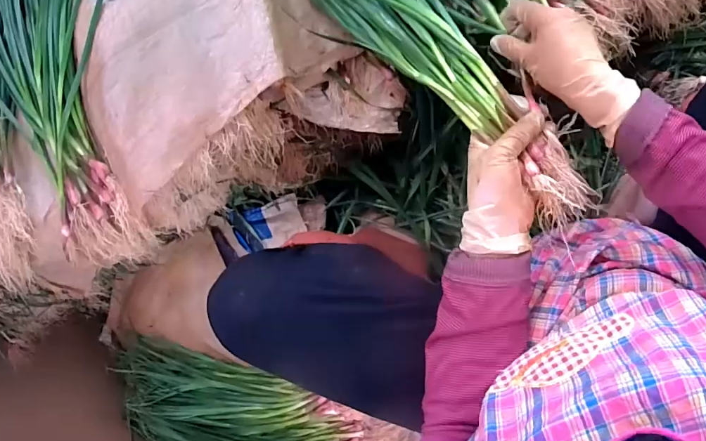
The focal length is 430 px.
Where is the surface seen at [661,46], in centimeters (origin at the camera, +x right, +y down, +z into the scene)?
(48.2, -28.1, 52.0)

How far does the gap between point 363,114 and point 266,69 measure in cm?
18.1

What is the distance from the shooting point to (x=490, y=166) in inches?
14.20

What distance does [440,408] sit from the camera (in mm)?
382

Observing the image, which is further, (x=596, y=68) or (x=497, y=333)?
(x=497, y=333)

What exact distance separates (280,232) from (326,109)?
8.65 inches

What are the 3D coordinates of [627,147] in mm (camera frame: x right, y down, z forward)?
(230, -60, 309)

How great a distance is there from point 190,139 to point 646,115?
446 mm

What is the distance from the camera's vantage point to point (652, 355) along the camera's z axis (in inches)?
8.80

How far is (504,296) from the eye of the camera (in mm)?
358

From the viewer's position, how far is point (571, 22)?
0.310m

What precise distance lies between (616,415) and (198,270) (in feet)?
2.232

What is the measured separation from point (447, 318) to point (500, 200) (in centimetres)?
12.0

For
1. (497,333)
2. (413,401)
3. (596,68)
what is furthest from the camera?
(413,401)

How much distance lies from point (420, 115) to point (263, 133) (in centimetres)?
22.0

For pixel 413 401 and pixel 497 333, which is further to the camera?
pixel 413 401

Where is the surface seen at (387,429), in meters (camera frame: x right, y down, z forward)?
(0.039, 0.337, 0.640)

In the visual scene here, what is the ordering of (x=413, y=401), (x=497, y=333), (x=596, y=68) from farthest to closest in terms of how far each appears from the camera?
(x=413, y=401) → (x=497, y=333) → (x=596, y=68)

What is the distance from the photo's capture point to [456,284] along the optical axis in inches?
14.82

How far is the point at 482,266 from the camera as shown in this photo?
1.188 ft

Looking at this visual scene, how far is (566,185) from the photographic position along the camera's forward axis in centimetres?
36.9

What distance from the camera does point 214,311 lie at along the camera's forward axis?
39.8cm
